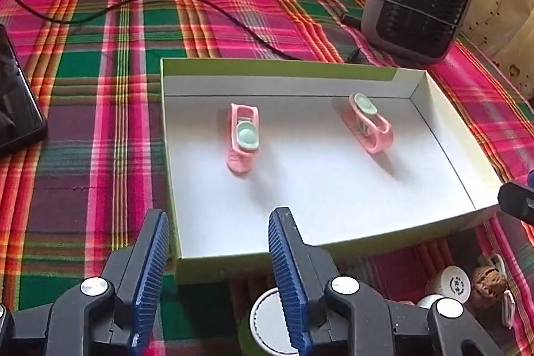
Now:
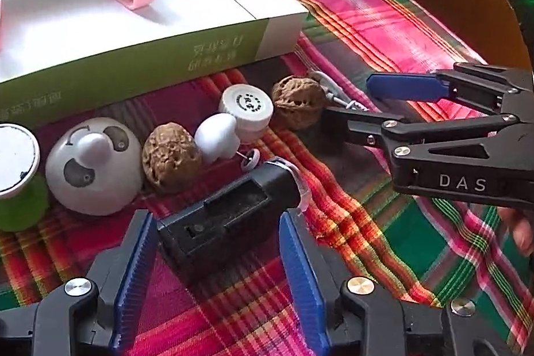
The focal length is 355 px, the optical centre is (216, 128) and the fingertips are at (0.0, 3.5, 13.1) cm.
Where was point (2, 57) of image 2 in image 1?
[254, 178]
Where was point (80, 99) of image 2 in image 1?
[340, 260]
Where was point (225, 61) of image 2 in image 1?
[442, 236]
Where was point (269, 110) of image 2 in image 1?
[468, 293]
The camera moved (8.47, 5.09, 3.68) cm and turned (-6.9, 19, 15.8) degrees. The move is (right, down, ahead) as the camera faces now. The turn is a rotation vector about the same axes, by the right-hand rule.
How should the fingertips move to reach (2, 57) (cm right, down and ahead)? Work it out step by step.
In image 1: (254, 178)
Lens distortion: too large to triangulate
Depth by eye ≈ 18.6 cm
Right of the camera ≈ -13.2 cm
Down from the camera ≈ -4.4 cm
From the fingertips = (right, down, depth) - fingertips = (-13.2, -4.4, 18.6) - (0.0, 3.5, 13.1) = (-13.2, -7.9, 5.5) cm
Between the fingers? no
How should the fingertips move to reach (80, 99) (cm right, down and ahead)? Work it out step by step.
In image 1: (340, 260)
Lens distortion: too large to triangulate
Depth by eye ≈ 16.3 cm
Right of the camera ≈ -6.6 cm
Down from the camera ≈ -1.4 cm
From the fingertips = (right, down, depth) - fingertips = (-6.6, -1.4, 16.3) - (0.0, 3.5, 13.1) = (-6.6, -4.9, 3.2) cm
Between the fingers? no
